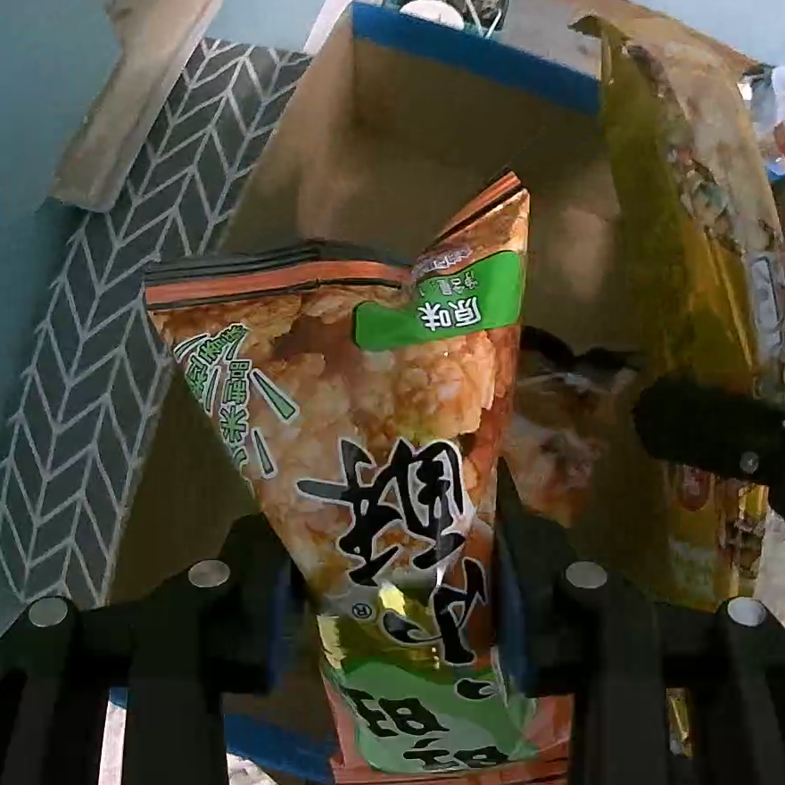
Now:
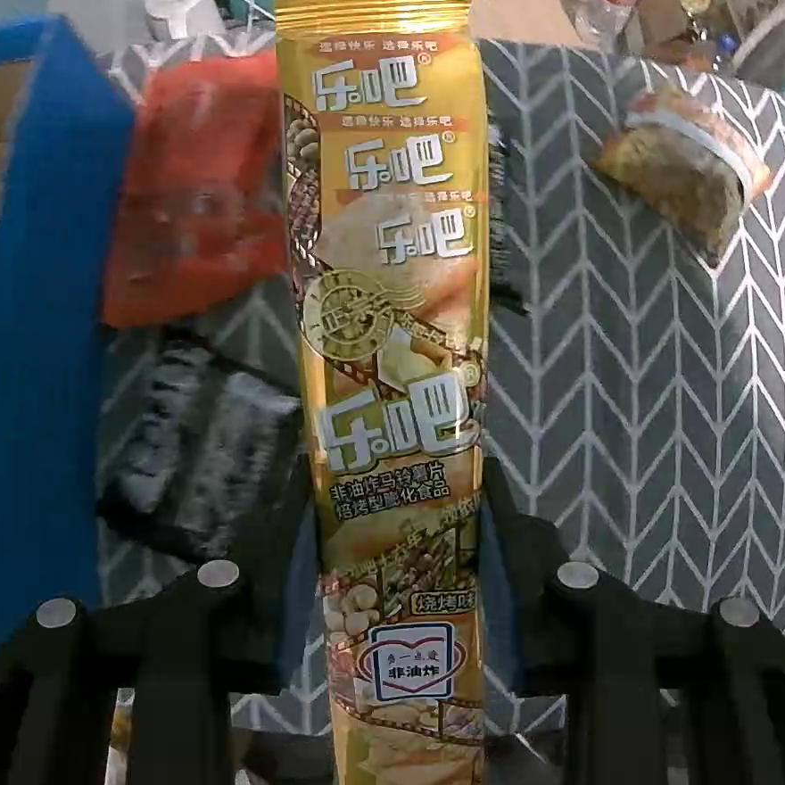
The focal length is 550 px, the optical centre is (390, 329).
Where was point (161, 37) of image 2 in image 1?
hidden
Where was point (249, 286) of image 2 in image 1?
hidden
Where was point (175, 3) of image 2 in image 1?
hidden
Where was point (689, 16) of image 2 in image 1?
out of view
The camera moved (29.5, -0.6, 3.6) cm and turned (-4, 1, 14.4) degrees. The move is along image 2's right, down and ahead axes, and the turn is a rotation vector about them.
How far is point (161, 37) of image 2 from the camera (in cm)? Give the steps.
In image 1: hidden, so can't triangulate
Depth ≈ 84.4 cm
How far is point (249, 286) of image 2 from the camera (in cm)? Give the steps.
In image 1: hidden, so can't triangulate
Depth ≈ 26.1 cm
